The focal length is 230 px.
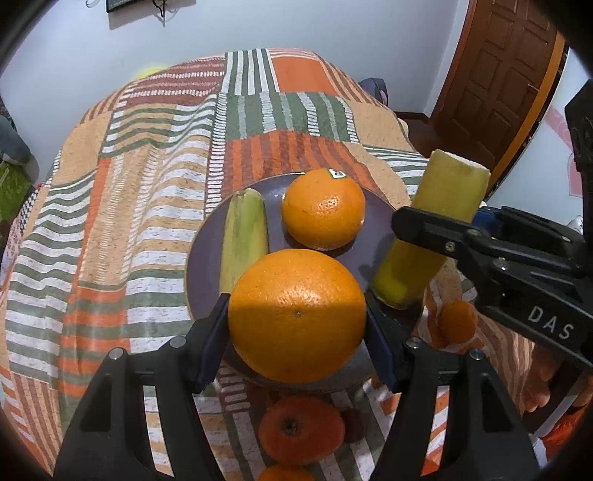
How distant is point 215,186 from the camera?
0.229 metres

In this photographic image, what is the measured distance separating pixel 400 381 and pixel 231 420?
0.400 ft

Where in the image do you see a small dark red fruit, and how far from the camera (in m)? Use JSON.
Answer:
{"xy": [354, 426], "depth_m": 0.108}

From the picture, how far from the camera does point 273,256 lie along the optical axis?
0.327 ft

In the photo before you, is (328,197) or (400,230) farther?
(328,197)

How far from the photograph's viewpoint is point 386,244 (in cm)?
19.1

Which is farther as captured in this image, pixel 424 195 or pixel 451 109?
pixel 451 109

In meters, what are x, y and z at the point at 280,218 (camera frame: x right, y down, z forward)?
(-0.015, -0.018, 0.202)

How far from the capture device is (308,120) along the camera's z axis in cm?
29.6

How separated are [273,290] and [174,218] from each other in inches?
6.08

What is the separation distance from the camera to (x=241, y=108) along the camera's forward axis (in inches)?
11.83

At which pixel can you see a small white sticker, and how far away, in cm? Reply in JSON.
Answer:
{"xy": [336, 173], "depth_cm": 16.8}

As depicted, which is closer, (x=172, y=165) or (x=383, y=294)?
(x=383, y=294)

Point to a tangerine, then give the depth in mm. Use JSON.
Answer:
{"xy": [300, 433], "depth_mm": 86}

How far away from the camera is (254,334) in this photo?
0.081 metres

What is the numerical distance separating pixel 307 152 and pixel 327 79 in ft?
0.835

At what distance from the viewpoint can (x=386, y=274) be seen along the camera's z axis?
0.143 m

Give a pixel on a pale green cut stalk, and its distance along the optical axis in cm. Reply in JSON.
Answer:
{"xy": [245, 237], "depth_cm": 15.8}

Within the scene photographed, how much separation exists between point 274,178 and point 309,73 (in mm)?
333

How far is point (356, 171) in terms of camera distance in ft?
0.829

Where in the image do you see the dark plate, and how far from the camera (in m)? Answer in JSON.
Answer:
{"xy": [208, 259], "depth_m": 0.173}

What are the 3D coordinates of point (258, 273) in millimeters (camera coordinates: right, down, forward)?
(-16, 15, 93)
